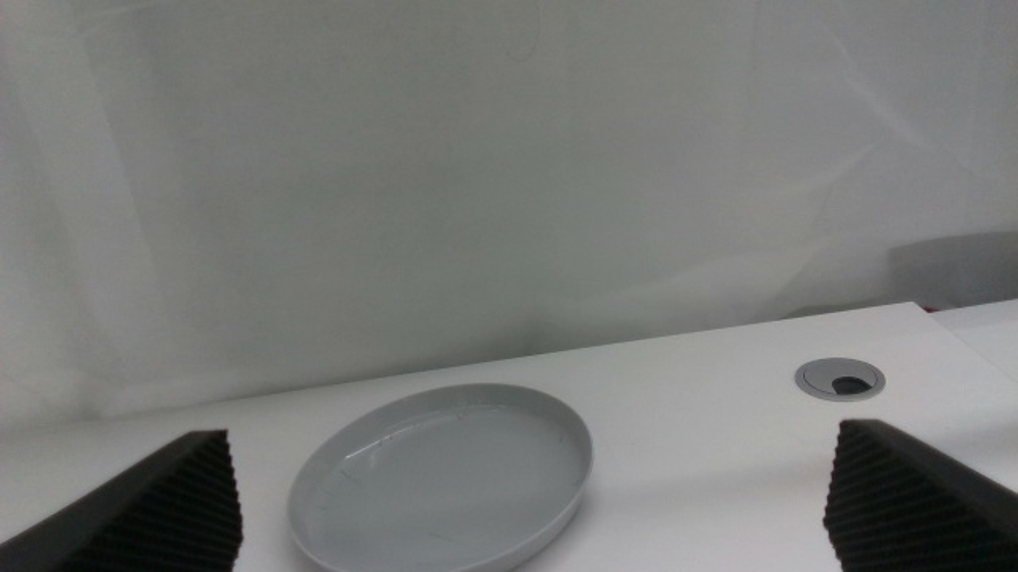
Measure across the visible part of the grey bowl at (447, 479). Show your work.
Physical size: about 18.4 cm
Edges: (296, 478), (589, 478)
Size in pixels = 589 - 296 = 293 px
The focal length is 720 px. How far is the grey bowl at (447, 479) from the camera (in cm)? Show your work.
Distance = focal length * physical size / size in pixels = 720 * 18.4 / 293 = 45.2 cm
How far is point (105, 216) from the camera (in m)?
0.553
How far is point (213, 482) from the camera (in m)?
0.108
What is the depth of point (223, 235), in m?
0.563
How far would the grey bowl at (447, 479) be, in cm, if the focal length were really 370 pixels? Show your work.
Distance = focal length * physical size / size in pixels = 370 * 18.4 / 293 = 23.2 cm
